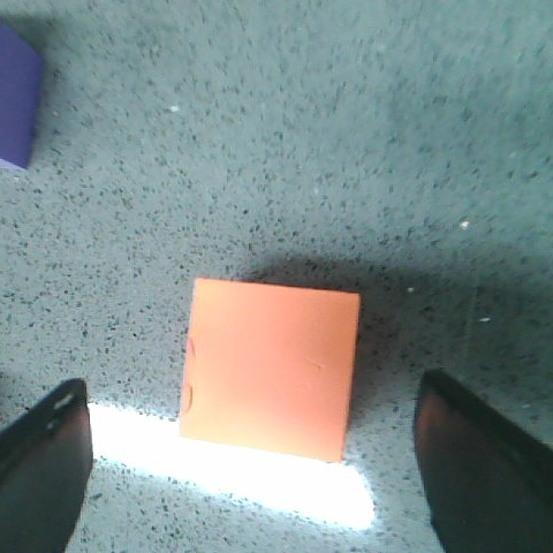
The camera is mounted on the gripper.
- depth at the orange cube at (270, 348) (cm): 20
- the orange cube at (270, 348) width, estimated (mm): 61
